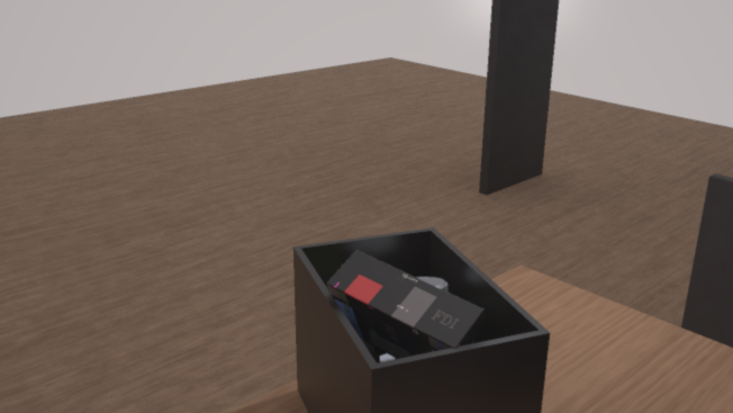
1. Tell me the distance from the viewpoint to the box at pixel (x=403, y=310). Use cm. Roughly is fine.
80
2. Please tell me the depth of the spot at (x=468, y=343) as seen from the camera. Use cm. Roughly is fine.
78
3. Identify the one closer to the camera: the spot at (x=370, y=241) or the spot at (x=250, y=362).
spot at (x=370, y=241)
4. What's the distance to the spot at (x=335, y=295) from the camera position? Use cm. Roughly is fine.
86
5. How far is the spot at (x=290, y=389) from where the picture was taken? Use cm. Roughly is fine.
106
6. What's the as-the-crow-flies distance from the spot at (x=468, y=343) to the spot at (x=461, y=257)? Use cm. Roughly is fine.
20
